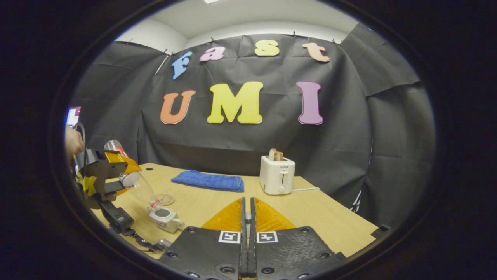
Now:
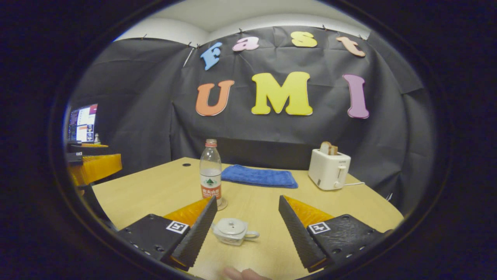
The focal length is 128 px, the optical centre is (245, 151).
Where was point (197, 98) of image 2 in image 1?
[162, 107]
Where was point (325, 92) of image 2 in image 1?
[276, 101]
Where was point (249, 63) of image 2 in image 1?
[210, 74]
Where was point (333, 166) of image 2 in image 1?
[275, 171]
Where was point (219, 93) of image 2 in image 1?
[181, 103]
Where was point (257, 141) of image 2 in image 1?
[211, 148]
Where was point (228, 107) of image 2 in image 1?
[187, 116]
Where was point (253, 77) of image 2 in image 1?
[211, 88]
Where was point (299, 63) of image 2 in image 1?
[256, 73]
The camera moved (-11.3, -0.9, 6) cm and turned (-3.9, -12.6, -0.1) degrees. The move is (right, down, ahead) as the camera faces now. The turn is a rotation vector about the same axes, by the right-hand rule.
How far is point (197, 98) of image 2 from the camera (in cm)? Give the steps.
Same point in image 1: (162, 107)
Lens distortion: too large to triangulate
Depth by eye ≈ 85.2 cm
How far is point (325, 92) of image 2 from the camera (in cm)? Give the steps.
Same point in image 1: (276, 101)
Lens distortion: too large to triangulate
Depth by eye ≈ 53.3 cm
